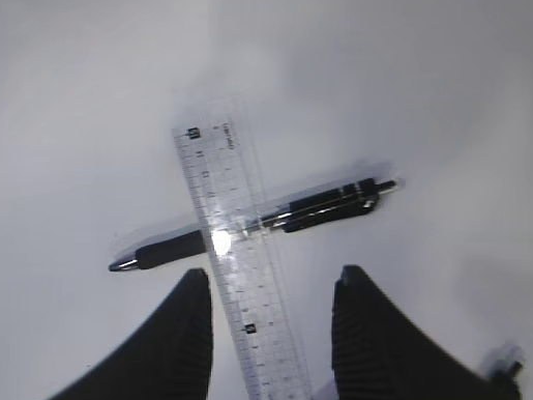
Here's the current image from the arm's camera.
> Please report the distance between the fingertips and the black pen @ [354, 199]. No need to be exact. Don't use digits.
One hundred twenty-eight millimetres
